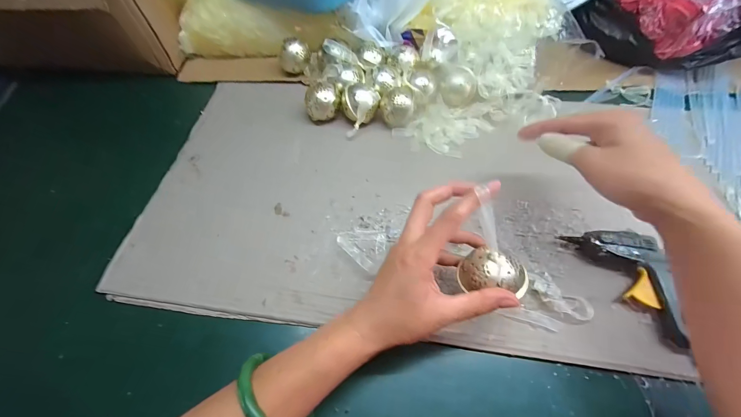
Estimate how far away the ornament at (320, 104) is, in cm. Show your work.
Endpoints: (322, 81), (322, 121)
Real span: about 6.0 cm
Apparent span = 121 - 81 = 40 px
Focal length: about 320 px
Depth = focal length * real span / apparent span = 320 * 6.0 / 40 = 48.0 cm
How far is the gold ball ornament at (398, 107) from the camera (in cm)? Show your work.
Endpoints: (398, 86), (397, 128)
Real span: about 6.1 cm
Apparent span = sqrt((398 - 397)^2 + (128 - 86)^2) = 42 px
Depth = focal length * real span / apparent span = 320 * 6.1 / 42 = 46.5 cm
